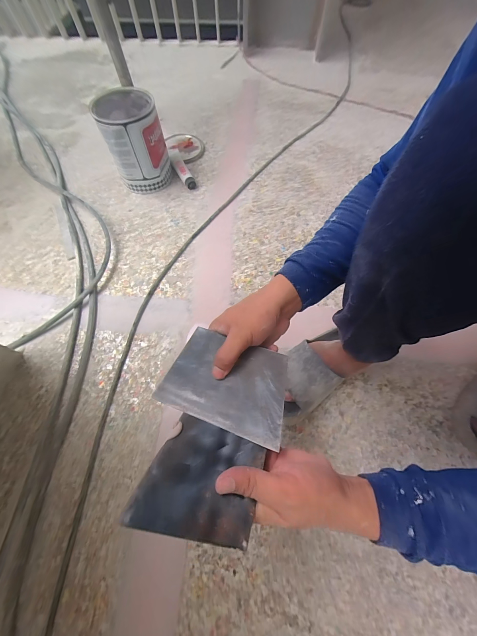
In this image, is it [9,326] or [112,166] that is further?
[112,166]

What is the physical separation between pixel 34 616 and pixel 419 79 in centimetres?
185.5

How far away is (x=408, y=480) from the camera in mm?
226

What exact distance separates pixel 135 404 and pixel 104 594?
0.955ft

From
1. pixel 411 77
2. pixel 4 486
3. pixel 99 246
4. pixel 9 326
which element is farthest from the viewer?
pixel 411 77

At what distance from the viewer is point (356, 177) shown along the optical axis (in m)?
0.796

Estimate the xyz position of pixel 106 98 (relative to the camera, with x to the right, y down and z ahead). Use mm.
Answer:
(-363, -604, 675)

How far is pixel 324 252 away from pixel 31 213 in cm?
89.7

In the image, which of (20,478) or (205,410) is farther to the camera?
(20,478)

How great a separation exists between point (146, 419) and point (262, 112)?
3.868 feet

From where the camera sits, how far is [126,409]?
51.7cm

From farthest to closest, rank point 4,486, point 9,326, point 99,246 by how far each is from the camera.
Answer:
point 99,246 > point 9,326 > point 4,486

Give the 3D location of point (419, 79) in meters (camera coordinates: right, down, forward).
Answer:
(0.719, -0.945, 0.975)

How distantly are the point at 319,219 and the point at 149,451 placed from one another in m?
0.737

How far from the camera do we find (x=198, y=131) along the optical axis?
0.933 m

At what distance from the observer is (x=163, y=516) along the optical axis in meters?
0.187

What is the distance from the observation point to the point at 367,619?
384 mm

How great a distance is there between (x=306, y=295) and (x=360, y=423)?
1.167 feet

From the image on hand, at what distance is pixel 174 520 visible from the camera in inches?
7.36

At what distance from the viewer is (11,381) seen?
544mm

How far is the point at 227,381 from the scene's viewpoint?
0.279 m

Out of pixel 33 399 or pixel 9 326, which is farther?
pixel 9 326

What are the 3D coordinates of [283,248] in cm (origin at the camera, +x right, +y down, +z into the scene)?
(12.7, -19.4, 69.2)
